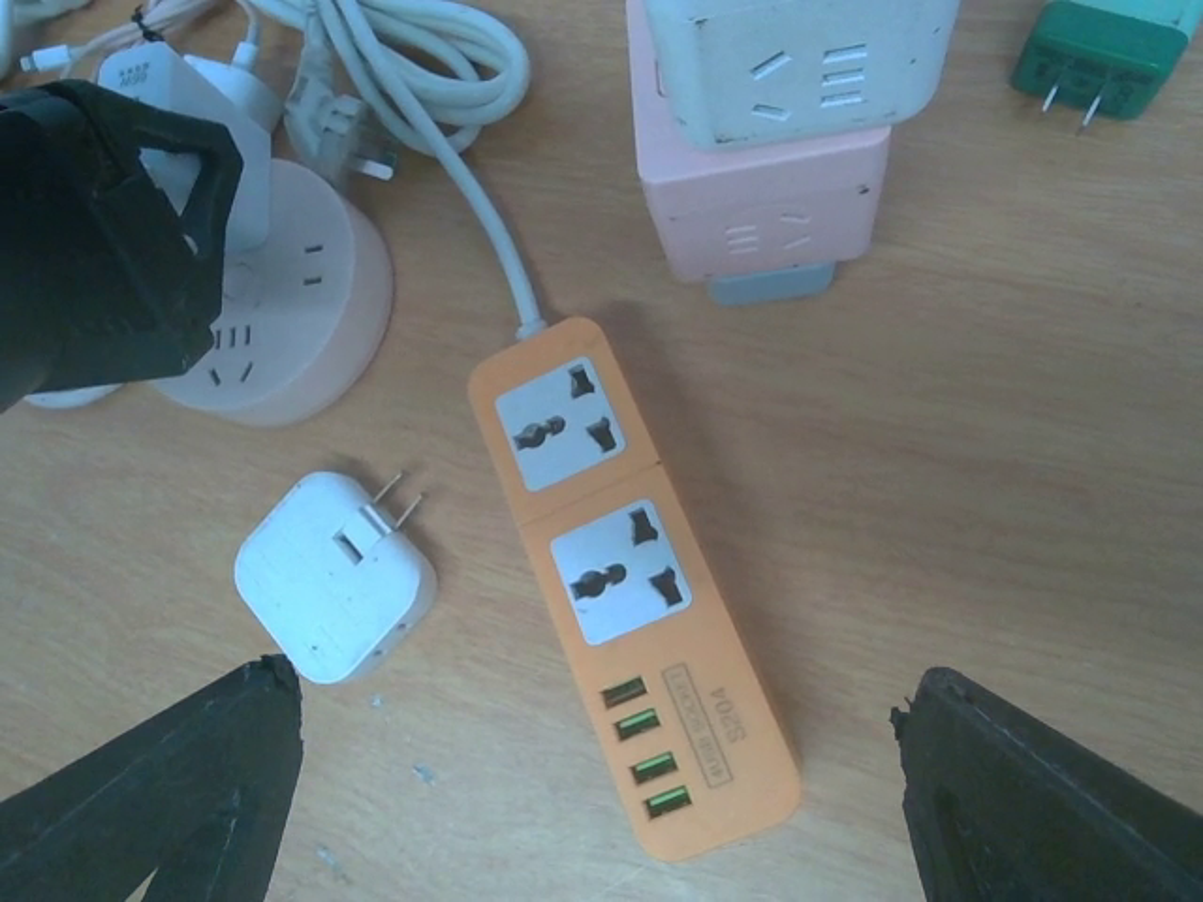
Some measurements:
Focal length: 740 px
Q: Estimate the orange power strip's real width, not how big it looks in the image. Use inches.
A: Maybe 1.9 in.
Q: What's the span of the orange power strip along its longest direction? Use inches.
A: Best guess, 6.1 in.
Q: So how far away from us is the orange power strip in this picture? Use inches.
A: I'd say 7.9 in.
